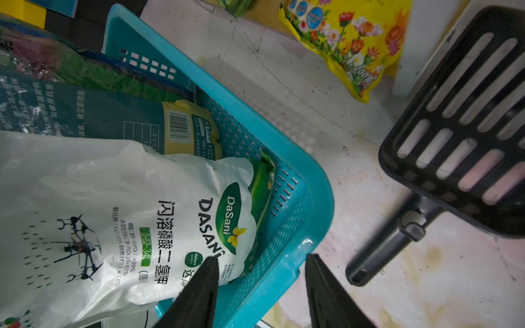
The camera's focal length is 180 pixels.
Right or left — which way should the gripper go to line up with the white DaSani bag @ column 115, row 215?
Left

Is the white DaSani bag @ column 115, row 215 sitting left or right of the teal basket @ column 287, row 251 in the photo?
Left

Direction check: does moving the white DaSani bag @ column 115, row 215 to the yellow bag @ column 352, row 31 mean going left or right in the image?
Right

